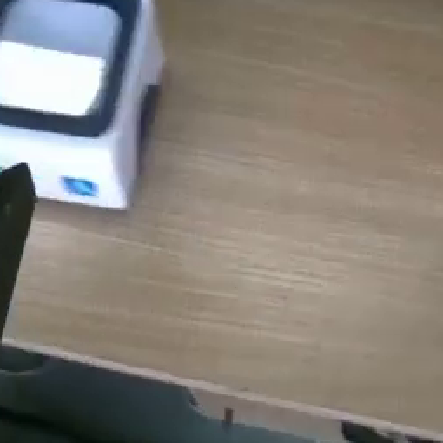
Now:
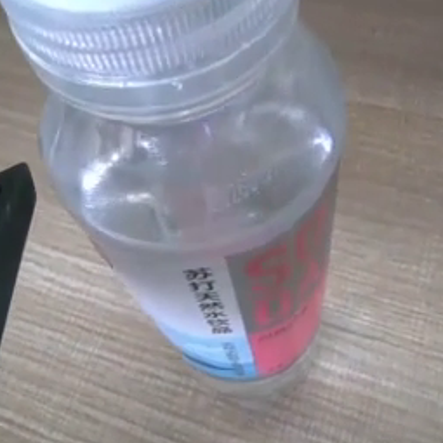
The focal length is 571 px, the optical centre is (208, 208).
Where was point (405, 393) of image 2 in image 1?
out of view
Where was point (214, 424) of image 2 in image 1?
out of view
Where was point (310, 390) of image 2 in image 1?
out of view
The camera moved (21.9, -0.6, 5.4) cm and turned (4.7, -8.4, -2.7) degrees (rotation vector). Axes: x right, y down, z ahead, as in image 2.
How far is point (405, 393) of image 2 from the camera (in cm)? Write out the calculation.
Same point in image 1: out of view, so can't triangulate
Depth by eye ~ 22.7 cm
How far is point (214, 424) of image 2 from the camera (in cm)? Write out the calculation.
Same point in image 1: out of view, so can't triangulate
Depth by eye ~ 23.0 cm
